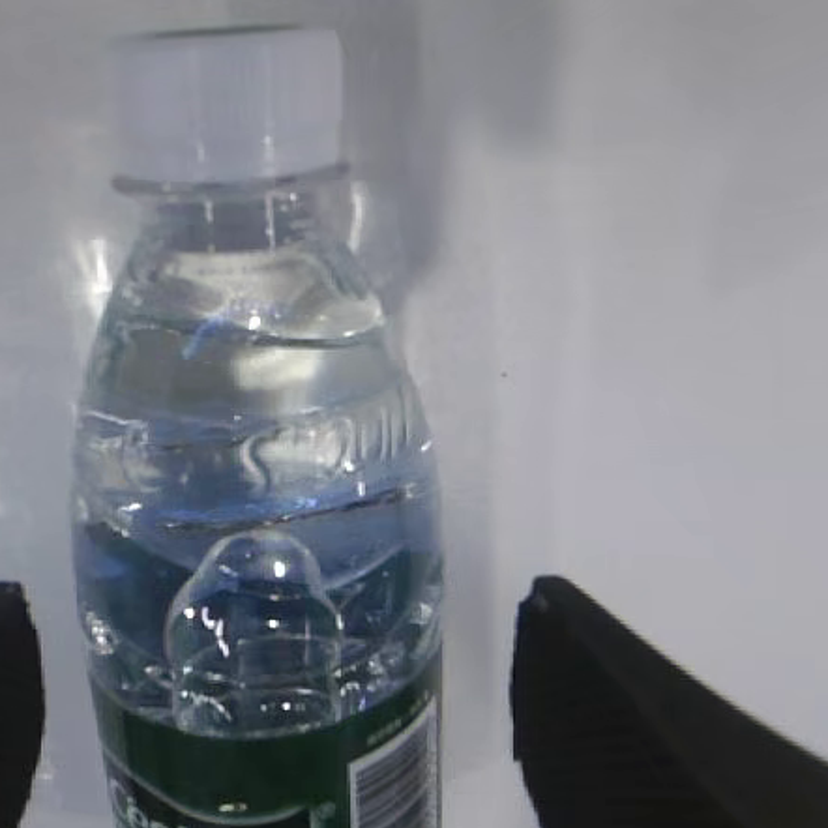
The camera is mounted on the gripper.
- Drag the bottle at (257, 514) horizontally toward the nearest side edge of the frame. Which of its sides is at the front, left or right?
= left
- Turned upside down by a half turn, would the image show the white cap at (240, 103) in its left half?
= no
